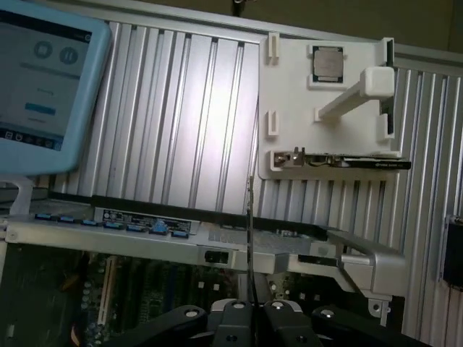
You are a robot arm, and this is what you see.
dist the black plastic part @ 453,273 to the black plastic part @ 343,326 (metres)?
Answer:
approx. 0.42 metres
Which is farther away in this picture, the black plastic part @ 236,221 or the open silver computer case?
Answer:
the black plastic part
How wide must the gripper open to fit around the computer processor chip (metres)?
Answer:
approx. 0.04 metres
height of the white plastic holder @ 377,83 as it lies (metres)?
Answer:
approx. 0.15 metres
